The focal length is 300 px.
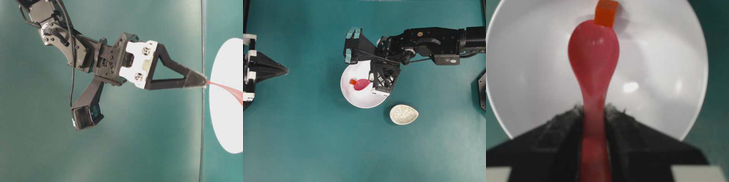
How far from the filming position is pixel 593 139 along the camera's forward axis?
0.151m

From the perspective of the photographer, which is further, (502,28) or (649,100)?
(649,100)

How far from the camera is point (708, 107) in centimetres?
27.2

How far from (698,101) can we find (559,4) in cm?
13.0

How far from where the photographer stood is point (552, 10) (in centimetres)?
23.7

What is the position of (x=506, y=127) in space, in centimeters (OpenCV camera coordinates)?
(-7.4, 2.6, 21.3)

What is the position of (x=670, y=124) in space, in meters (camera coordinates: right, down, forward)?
(0.048, 0.026, 0.224)

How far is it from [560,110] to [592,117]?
0.320 ft

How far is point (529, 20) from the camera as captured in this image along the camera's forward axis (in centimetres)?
23.1

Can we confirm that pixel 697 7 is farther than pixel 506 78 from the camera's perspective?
Yes

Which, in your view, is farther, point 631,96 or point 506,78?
point 631,96

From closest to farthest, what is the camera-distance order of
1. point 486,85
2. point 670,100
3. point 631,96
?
point 486,85 < point 670,100 < point 631,96

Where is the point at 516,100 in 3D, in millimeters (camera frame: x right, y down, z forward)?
(-71, 8, 229)

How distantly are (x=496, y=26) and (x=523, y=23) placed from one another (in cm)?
2.4

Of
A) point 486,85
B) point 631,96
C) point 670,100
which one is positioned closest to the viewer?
point 486,85

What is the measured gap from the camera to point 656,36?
9.52 inches

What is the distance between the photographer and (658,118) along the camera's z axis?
235mm

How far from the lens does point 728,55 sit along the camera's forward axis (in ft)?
0.858

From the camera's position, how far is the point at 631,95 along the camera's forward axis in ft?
0.853

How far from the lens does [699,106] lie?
209mm

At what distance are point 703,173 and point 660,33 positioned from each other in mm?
176

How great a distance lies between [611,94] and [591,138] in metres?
0.115

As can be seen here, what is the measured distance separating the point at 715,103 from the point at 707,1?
89 mm
